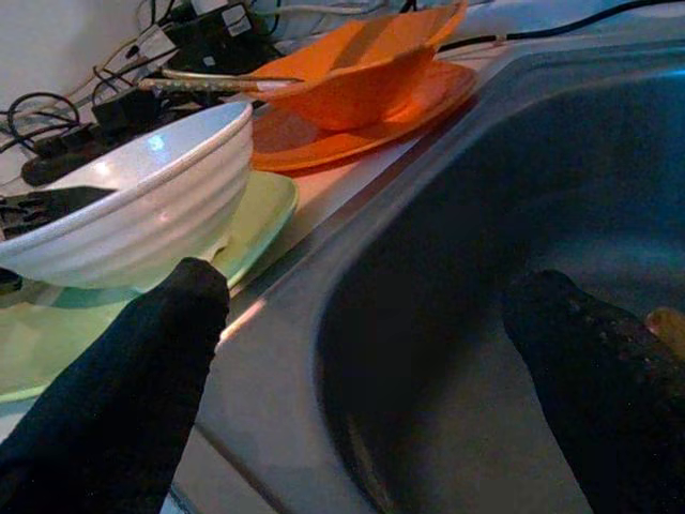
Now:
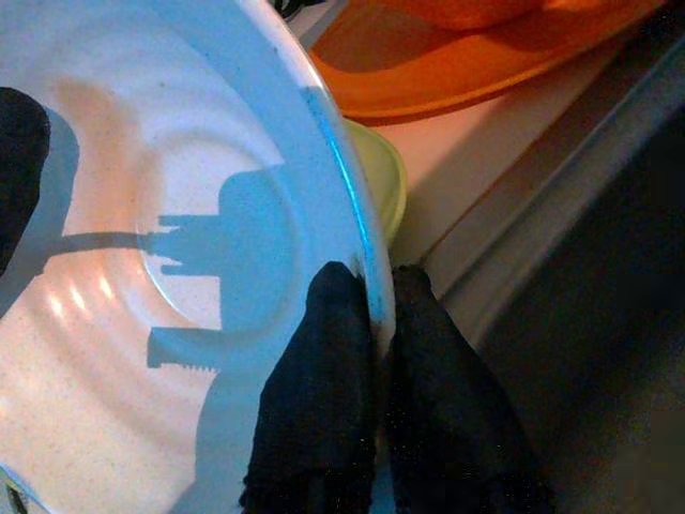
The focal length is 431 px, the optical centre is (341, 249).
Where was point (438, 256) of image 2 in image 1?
[318, 231]
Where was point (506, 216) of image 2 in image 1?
[359, 211]
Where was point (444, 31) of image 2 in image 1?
[325, 132]
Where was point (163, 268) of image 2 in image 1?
hidden
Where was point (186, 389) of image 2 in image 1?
hidden
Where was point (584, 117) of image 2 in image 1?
[402, 166]
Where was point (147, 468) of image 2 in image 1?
hidden
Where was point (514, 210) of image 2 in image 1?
[363, 208]
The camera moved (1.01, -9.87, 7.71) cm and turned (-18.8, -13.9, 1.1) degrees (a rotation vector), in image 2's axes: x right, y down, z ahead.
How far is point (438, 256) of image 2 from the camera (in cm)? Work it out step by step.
Same point in image 1: (318, 231)
Lens distortion: small
With the camera's turn undone = (318, 231) rotated by (18.8, 13.9, -1.1) degrees = (425, 79)
Shift in y = 79 - 256 = -177 px
Pixels from centre = 79 - 249 = -170 px
Depth = (focal length · move down - pixels from centre · move ahead) / shift = (431 · (-9.87) - (-170) · 7.71) / (-177) = (-4253.97 - (-1310.7)) / (-177) = -2943.27 / (-177) = 16.6 cm
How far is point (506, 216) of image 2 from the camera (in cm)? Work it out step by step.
Same point in image 1: (359, 211)
Lens distortion: small
With the camera's turn undone = (359, 211) rotated by (18.8, 13.9, -1.1) degrees = (472, 51)
Shift in y = 51 - 216 = -165 px
Pixels from centre = 51 - 249 = -198 px
Depth = (focal length · move down - pixels from centre · move ahead) / shift = (431 · (-9.87) - (-198) · 7.71) / (-165) = (-4253.97 - (-1526.58)) / (-165) = -2727.39 / (-165) = 16.5 cm
